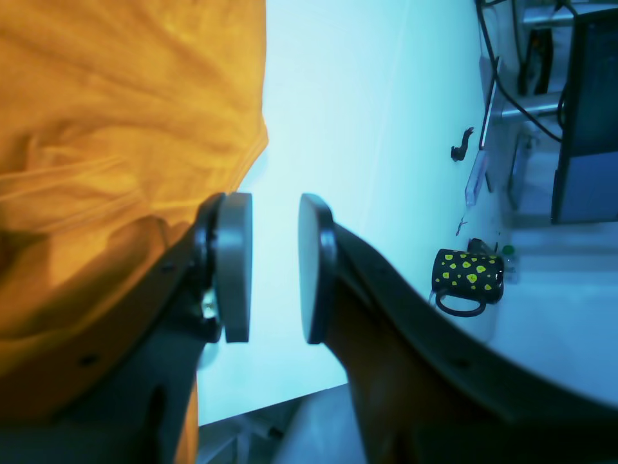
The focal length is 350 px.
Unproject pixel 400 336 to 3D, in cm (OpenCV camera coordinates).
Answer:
(1.6, 1.9, 6.6)

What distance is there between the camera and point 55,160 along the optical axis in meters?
0.144

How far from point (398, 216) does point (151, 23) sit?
1.159 ft

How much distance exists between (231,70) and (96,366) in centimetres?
19.9

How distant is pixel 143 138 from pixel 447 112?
0.484 m

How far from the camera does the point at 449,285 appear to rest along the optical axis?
0.578 metres

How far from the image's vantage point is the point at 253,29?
0.220 meters

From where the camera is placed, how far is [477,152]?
706mm

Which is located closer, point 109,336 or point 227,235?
point 109,336

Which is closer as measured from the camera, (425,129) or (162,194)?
(162,194)

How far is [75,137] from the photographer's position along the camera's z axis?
0.493 feet

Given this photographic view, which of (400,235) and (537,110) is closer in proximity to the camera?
(400,235)

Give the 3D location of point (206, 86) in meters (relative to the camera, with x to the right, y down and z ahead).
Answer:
(-0.060, -0.085, 0.200)

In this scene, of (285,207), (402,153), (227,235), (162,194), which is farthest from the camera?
(402,153)

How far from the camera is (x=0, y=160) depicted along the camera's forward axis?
12.8 centimetres

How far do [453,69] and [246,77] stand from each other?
427 mm

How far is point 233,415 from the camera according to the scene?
0.847 ft

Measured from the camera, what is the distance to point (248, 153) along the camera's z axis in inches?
9.09

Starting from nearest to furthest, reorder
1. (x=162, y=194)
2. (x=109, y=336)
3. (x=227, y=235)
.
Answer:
(x=109, y=336) → (x=227, y=235) → (x=162, y=194)

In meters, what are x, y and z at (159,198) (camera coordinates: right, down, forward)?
(-0.083, -0.018, 0.189)

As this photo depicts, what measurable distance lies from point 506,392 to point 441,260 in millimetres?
564

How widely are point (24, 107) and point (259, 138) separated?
13.4cm

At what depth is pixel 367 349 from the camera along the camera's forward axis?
0.261 feet
